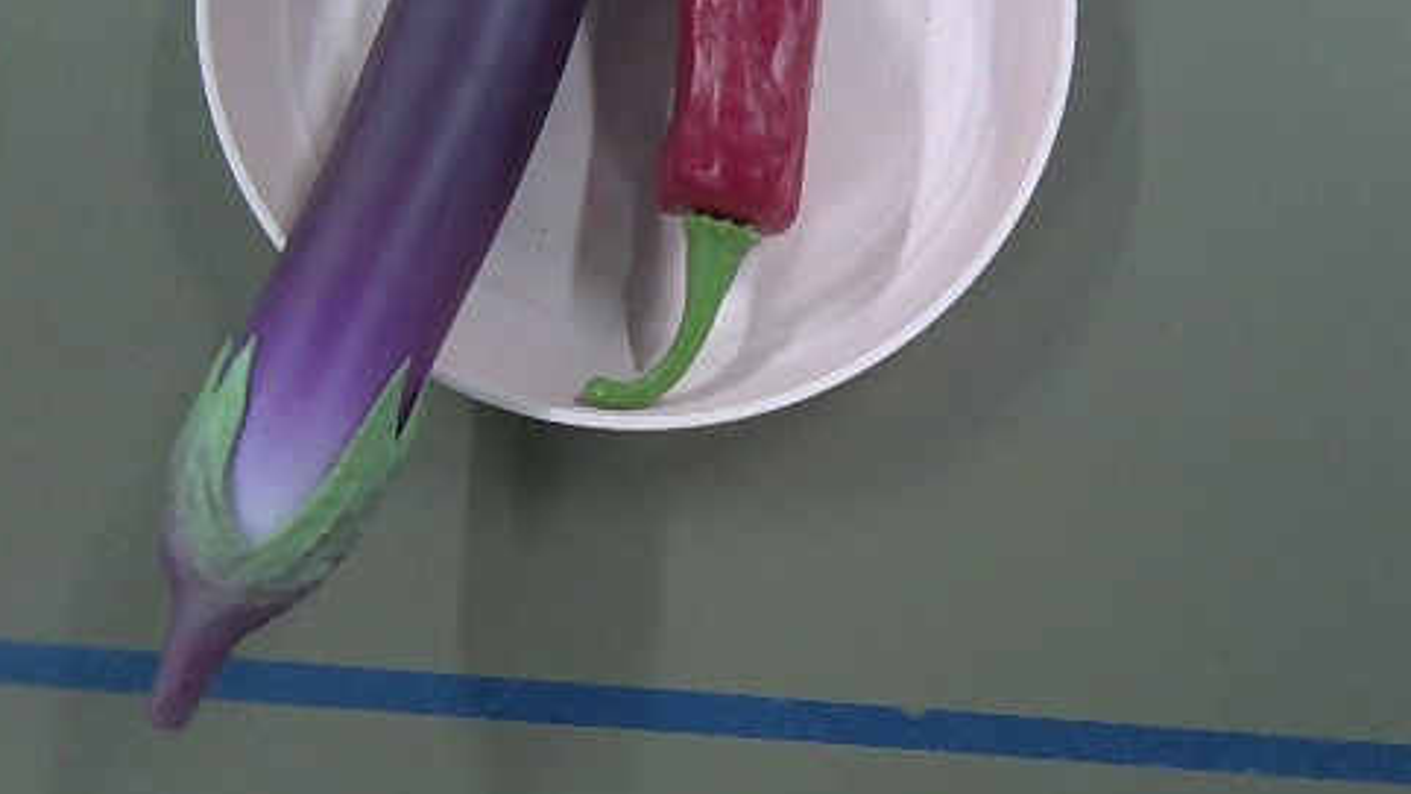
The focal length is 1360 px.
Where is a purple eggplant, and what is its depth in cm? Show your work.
Pixel: (300, 423)
Opposite edges: (317, 181), (486, 247)
Apparent size = sqrt((486 - 317)^2 + (247 - 181)^2) = 181 px
Physical size ≈ 3.6 cm
Distance from the camera = focal length * physical size / apparent size = 1360 * 3.6 / 181 = 27.0 cm
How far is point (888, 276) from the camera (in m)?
0.329
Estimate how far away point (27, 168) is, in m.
0.327
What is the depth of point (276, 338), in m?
0.262
